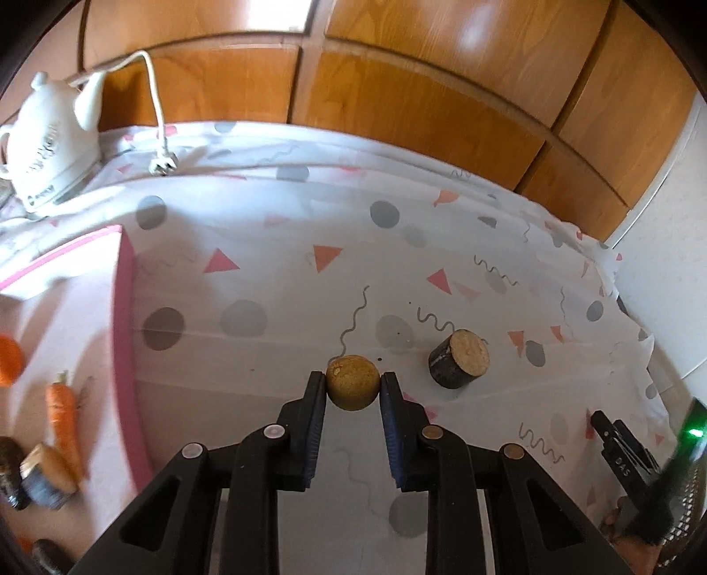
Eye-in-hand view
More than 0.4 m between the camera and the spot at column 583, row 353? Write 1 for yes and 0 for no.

0

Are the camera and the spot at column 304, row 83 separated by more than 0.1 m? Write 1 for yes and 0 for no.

1

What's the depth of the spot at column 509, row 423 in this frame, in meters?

About 0.169 m from the camera.

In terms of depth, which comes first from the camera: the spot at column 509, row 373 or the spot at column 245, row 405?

The spot at column 245, row 405 is nearer.

